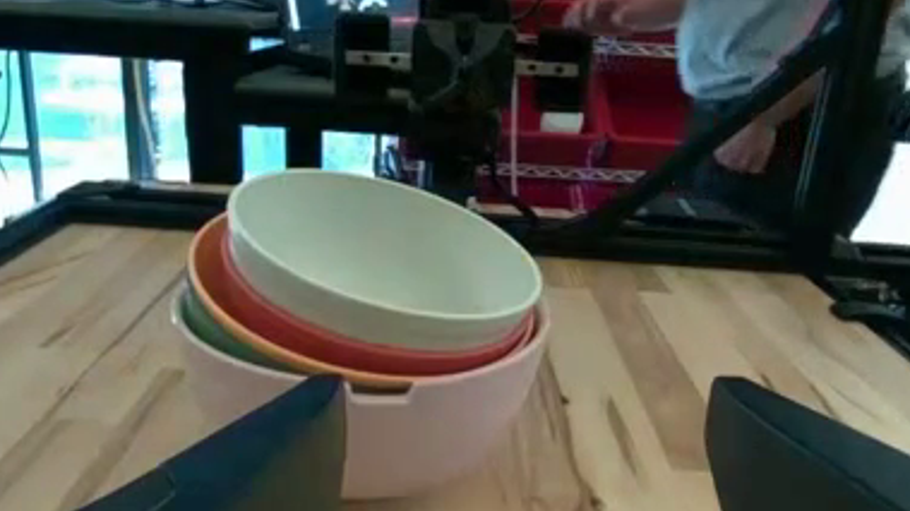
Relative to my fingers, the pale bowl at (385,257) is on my left.
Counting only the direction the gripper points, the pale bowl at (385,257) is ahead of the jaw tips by thirty centimetres.
